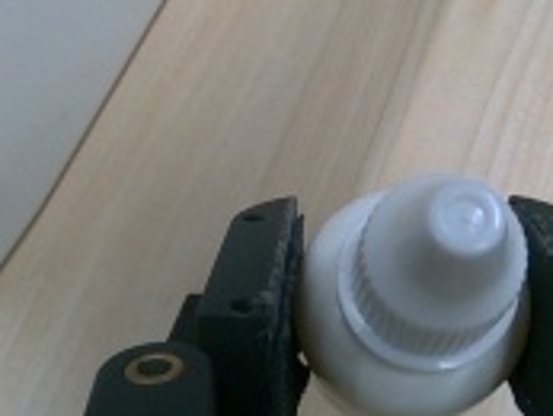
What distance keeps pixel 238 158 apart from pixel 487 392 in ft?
0.332

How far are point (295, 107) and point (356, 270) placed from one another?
3.94 inches

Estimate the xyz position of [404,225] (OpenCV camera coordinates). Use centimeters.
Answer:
(1.4, 0.2, 7.6)

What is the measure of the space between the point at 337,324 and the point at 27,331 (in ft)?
0.336

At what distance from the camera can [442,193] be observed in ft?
0.243

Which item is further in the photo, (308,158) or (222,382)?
(308,158)

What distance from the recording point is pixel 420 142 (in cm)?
17.4

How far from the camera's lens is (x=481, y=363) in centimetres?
8.6

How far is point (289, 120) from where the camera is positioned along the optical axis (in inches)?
7.02

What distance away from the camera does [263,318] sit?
76 millimetres

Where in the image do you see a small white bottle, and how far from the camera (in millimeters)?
(417, 305), 77 millimeters

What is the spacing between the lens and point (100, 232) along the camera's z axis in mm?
173

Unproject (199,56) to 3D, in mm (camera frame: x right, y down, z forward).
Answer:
(-20, -40, 186)

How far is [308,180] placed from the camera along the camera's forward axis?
17.3 cm

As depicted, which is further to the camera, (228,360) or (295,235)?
(295,235)

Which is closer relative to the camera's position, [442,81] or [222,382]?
[222,382]

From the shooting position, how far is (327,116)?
0.178 metres

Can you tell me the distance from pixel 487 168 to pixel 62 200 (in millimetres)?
106
